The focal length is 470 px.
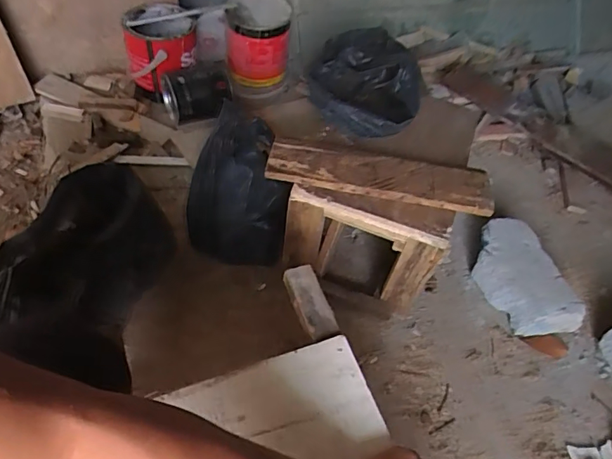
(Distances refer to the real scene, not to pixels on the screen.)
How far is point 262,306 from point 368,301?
17.6 cm

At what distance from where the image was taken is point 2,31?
97.2 centimetres

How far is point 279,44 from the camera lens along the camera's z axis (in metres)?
1.100

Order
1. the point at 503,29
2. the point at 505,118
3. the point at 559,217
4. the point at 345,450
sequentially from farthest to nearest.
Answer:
the point at 503,29
the point at 505,118
the point at 559,217
the point at 345,450

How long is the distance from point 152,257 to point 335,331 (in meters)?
0.364

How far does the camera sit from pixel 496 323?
80.5cm

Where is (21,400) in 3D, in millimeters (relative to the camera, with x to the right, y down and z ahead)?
(-135, 81, 225)

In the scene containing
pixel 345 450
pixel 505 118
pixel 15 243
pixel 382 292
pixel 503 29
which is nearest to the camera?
pixel 345 450

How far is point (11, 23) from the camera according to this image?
98.9cm

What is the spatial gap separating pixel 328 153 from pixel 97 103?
62.7 cm

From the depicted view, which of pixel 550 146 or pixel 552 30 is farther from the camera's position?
pixel 552 30

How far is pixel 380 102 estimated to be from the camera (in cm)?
81.8

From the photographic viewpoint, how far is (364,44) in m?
0.813

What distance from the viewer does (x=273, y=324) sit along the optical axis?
78.6cm

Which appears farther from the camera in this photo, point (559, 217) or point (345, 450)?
point (559, 217)

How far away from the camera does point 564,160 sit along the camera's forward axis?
3.525 ft

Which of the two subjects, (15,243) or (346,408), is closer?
(346,408)

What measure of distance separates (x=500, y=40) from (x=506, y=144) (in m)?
0.399

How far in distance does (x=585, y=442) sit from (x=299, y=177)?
0.566m

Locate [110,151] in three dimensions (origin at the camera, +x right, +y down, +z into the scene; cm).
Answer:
(-38.8, -15.4, 94.3)

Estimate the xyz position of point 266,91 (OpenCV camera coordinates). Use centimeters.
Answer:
(-9.6, -33.5, 115.1)

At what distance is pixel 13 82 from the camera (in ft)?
3.332

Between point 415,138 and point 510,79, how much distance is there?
71.5 centimetres
